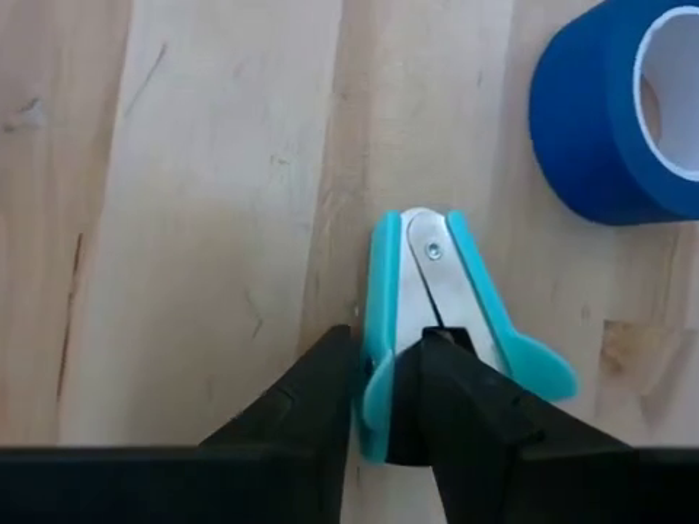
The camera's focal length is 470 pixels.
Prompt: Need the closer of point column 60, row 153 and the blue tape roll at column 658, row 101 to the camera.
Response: point column 60, row 153

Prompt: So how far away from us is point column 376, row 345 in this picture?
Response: about 9.7 centimeters

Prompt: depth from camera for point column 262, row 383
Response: about 11.5 centimeters

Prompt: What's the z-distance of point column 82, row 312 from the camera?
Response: about 10.1 centimeters

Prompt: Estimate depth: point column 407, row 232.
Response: about 10.4 centimeters

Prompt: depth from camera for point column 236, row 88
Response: about 11.2 centimeters

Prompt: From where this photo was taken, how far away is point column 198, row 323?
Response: about 10.9 centimeters

